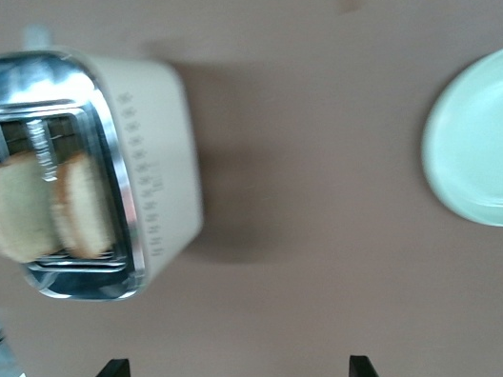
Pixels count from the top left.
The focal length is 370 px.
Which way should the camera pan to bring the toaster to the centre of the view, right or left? Left.
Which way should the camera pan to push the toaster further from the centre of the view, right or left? Right.
